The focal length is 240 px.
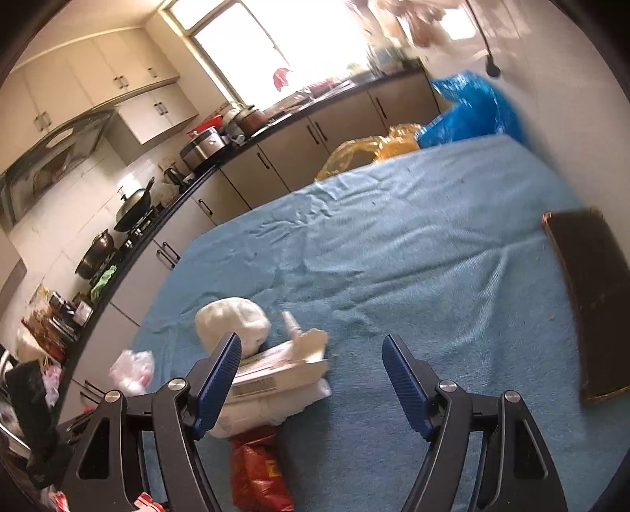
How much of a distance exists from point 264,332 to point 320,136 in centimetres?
131.9

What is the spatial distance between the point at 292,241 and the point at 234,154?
4.623ft

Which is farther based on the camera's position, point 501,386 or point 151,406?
point 501,386

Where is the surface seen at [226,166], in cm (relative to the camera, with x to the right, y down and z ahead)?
(-56.9, -71.6, 146.8)

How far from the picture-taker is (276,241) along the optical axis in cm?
34.3

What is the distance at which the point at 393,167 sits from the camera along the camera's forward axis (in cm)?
32.8

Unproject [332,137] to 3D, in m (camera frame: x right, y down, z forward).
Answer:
(0.126, -0.760, 1.211)

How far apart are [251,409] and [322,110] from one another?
138.1cm

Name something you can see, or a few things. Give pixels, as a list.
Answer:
- dark flat board (587,295)

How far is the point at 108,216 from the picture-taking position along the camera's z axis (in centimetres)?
117.5

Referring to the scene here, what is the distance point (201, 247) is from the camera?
501 mm

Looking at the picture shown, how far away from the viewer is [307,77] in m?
1.364

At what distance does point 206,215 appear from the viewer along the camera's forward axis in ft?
4.396

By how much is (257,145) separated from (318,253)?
4.420ft

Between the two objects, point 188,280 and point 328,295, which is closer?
point 328,295

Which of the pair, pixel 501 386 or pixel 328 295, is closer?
pixel 501 386

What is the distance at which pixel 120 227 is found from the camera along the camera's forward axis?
42.96 inches

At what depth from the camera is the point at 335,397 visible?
0.153m
